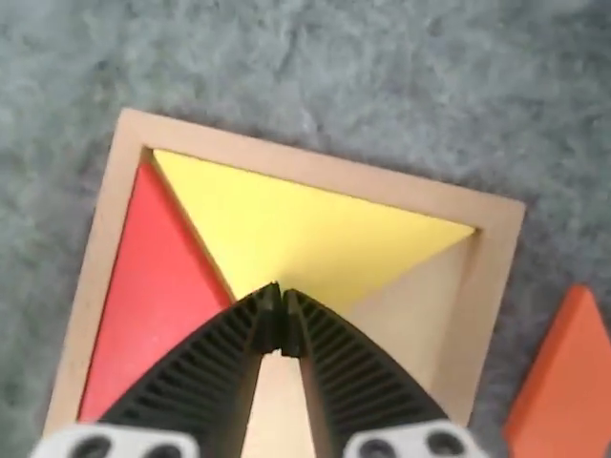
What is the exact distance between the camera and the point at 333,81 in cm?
13.2

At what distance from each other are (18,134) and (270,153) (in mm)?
85

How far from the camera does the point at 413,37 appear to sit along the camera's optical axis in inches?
5.11

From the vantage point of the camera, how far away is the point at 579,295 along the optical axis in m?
0.12

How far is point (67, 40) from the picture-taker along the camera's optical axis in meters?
0.14

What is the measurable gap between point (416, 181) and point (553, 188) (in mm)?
41

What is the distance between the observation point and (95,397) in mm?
128

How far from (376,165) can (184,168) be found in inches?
2.24

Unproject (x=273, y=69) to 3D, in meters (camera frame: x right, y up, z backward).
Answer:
(-0.013, 0.050, -0.134)

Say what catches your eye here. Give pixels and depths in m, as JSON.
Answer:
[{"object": "large yellow triangle", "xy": [305, 234], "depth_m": 0.123}, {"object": "grey desk", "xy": [287, 58], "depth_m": 0.133}, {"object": "square wooden tray", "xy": [325, 175], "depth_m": 0.124}, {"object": "red triangle", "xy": [153, 258], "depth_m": 0.125}]

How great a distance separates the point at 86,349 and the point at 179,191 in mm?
54

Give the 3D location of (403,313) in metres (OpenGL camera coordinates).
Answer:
(0.026, -0.025, -0.128)

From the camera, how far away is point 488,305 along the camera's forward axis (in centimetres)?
12.1

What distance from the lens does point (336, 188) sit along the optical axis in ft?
0.41

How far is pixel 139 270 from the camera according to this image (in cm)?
12.6

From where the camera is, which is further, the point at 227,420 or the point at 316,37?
the point at 316,37

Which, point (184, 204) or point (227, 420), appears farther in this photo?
point (184, 204)
